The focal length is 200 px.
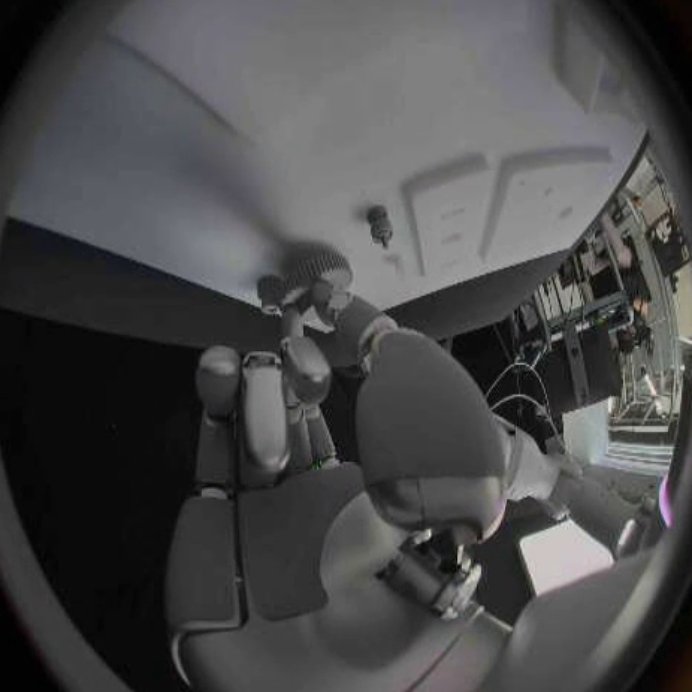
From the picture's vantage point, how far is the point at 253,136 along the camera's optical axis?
6.1 cm

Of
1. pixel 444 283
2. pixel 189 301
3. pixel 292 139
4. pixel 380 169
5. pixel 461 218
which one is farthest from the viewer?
pixel 444 283

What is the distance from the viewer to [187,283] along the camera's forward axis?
0.137 meters

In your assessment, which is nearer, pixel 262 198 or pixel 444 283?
pixel 262 198

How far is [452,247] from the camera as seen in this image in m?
0.153

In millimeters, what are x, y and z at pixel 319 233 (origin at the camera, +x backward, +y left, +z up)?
(-128, 18, 61)

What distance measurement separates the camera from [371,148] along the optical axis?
78mm

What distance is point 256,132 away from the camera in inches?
2.34

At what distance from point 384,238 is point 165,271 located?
0.528 feet

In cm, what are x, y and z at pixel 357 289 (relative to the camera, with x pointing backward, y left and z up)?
(-21.1, -1.3, 4.8)

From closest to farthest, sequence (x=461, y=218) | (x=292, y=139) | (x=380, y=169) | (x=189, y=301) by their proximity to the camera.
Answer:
(x=292, y=139) < (x=380, y=169) < (x=461, y=218) < (x=189, y=301)

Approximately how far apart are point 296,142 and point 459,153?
0.084 meters

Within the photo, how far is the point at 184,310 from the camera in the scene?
17.5 cm

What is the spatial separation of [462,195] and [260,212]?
12.1 cm

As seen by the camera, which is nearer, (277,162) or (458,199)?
(277,162)

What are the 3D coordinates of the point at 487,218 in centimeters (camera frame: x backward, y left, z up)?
(-12.4, -11.1, 7.9)

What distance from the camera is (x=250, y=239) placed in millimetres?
116

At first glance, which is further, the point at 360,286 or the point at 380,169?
the point at 360,286

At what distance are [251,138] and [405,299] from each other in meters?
0.237

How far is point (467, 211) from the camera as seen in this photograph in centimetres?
11.4

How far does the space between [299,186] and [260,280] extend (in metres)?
0.083

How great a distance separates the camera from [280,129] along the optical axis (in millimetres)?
62

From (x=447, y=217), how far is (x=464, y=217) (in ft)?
0.048
